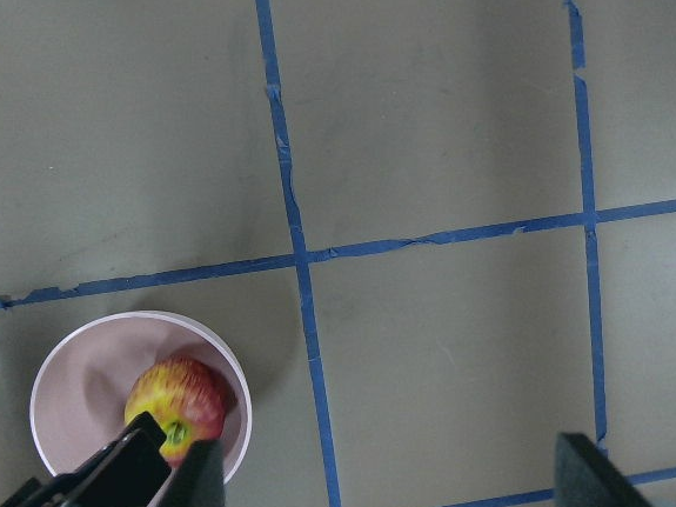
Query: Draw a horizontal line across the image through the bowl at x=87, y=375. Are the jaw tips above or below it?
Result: The jaw tips appear below the bowl at x=87, y=375 in the image.
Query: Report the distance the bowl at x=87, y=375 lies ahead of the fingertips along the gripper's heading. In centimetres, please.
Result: 25.0 cm or so.
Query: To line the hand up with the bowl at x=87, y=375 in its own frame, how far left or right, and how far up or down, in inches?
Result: The alignment correction needed for the bowl at x=87, y=375 in the gripper's own frame is 8.2 in to the left and 2.3 in down.
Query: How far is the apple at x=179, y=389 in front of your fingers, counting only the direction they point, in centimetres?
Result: Roughly 21.7 cm.
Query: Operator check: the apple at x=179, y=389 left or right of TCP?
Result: Pretty sure it's left.
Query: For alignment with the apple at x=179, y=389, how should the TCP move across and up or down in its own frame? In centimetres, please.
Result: In the gripper's frame, pointing the fingers straight at the apple at x=179, y=389 calls for a shift of 12.9 cm to the left and 5.9 cm down.
